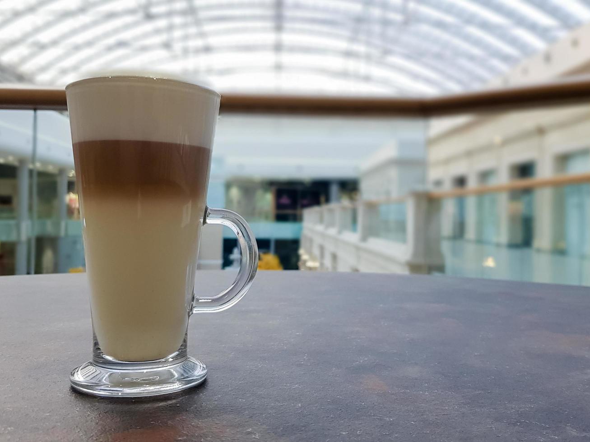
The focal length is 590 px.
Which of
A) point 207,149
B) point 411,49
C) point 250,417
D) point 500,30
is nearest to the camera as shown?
point 250,417

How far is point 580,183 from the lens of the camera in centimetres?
317

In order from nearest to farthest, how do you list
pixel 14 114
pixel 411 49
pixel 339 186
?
pixel 14 114, pixel 339 186, pixel 411 49

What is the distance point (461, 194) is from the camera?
373cm

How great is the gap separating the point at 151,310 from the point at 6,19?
688 inches

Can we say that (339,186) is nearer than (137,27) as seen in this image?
Yes

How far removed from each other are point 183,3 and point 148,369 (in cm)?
1735

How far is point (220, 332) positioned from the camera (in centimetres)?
50

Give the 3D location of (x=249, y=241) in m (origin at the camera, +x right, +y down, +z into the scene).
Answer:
(-0.03, 0.01, 0.42)

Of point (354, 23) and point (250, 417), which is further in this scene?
point (354, 23)

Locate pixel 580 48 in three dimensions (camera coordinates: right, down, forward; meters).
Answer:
(5.07, -3.07, 10.28)

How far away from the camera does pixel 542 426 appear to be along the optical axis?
0.93ft

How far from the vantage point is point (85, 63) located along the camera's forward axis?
19996 millimetres

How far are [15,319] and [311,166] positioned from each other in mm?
3161

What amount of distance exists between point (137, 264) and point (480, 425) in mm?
225

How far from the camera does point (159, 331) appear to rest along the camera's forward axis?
0.39 m

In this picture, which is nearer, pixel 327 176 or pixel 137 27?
pixel 327 176

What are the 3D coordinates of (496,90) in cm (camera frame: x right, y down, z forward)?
(71, -46, 205)

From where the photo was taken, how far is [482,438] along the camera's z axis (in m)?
0.27

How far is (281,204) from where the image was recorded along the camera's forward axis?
3.35 metres

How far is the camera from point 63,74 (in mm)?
20131

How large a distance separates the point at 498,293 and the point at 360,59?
814 inches

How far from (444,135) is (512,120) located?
6159 millimetres
